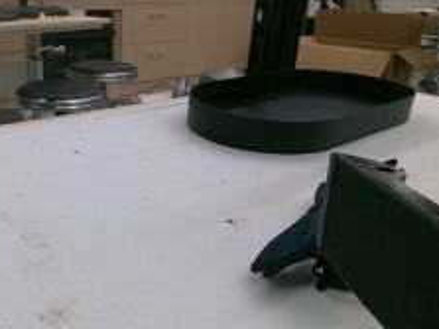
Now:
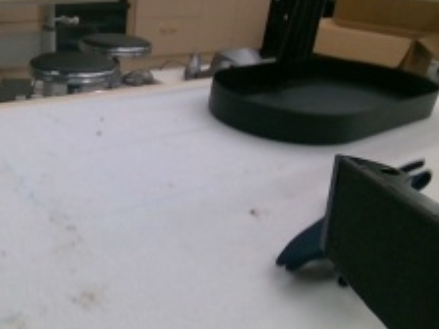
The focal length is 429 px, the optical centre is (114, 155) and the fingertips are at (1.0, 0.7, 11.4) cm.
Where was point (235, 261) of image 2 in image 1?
[210, 270]
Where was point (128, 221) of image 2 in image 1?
[102, 236]
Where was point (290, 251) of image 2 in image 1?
[266, 257]
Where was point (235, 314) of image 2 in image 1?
[209, 323]
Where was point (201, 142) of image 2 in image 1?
[179, 156]
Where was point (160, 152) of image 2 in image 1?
[137, 167]
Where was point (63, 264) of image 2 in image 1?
[33, 282]
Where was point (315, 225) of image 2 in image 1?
[289, 231]
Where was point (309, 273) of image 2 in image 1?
[287, 278]
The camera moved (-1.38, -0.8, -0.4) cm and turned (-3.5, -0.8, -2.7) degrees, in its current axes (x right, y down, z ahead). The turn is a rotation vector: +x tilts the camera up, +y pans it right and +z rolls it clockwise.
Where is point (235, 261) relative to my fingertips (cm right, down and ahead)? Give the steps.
Same point in image 1: (210, 270)
Lens distortion: small
Without the rotation = (210, 270) rotated by (3.5, 0.8, 2.7) degrees = (210, 247)
Parallax in x = 210 - 235 = -25 px
Pixels from centre = 210 - 114 = 96 px
Depth = (focal length * move right - pixels from centre * move ahead) / parallax = (429 * (-1.38) - 96 * (-0.4)) / (-25) = (-592.02 - (-38.4)) / (-25) = -553.62 / (-25) = 22.1 cm
Right of the camera = (x - centre x) * depth / focal length = (235 - 114) * 22.1 / 429 = 6.2 cm
Down from the camera = (y - centre y) * depth / focal length = (261 - 155) * 22.1 / 429 = 5.5 cm
From the fingertips = (right, down, depth) - fingertips = (6.2, 5.5, 22.1) - (1.0, 0.7, 11.4) = (5.2, 4.8, 10.7) cm
If I closed now, would that point be between the fingertips? no
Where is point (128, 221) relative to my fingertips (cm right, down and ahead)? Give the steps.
Same point in image 1: (102, 236)
Lens distortion: small
Without the rotation = (102, 236) rotated by (3.5, 0.8, 2.7) degrees = (105, 209)
Parallax in x = 105 - 128 = -23 px
Pixels from centre = 105 - 114 = -9 px
Depth = (focal length * move right - pixels from centre * move ahead) / parallax = (429 * (-1.38) - (-9) * (-0.4)) / (-23) = (-592.02 - 3.6) / (-23) = -595.62 / (-23) = 25.9 cm
Right of the camera = (x - centre x) * depth / focal length = (128 - 114) * 25.9 / 429 = 0.8 cm
Down from the camera = (y - centre y) * depth / focal length = (221 - 155) * 25.9 / 429 = 4.0 cm
From the fingertips = (right, down, depth) - fingertips = (0.8, 4.0, 25.9) - (1.0, 0.7, 11.4) = (-0.2, 3.3, 14.5) cm
If I closed now, would that point be between the fingertips? no
